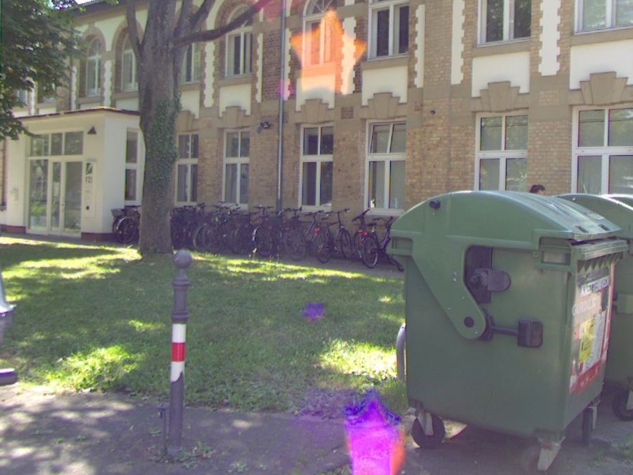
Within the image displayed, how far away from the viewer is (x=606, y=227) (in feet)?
13.0

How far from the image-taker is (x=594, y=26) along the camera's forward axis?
538 inches

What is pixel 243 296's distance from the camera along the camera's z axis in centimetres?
826

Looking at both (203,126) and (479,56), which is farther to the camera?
(203,126)

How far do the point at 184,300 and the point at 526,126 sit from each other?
9992 millimetres

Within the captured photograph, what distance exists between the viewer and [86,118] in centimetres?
2028

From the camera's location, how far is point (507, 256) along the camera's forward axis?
3.62 metres

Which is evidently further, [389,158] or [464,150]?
[389,158]

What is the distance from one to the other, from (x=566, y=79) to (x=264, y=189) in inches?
323

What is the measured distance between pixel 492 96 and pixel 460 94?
775 millimetres

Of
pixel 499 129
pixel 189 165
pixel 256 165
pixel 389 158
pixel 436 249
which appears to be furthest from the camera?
pixel 189 165

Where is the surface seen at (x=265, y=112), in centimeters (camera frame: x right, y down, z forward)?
(-138, -326, 1855)

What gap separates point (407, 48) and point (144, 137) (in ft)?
22.2

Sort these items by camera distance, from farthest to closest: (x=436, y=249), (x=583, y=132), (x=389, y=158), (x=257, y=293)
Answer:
(x=389, y=158), (x=583, y=132), (x=257, y=293), (x=436, y=249)

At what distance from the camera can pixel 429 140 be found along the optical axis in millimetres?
15578

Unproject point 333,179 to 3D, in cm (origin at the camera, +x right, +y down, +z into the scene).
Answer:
(43, -141, 1737)

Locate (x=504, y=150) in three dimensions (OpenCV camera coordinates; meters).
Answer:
(4.03, -1.80, 14.95)

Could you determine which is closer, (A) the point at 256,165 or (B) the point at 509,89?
(B) the point at 509,89

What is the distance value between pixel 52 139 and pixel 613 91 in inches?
737

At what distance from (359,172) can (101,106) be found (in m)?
10.8

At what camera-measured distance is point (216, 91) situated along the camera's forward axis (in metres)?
19.8

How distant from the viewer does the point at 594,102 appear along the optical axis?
1366 cm

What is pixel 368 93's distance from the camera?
54.8 feet
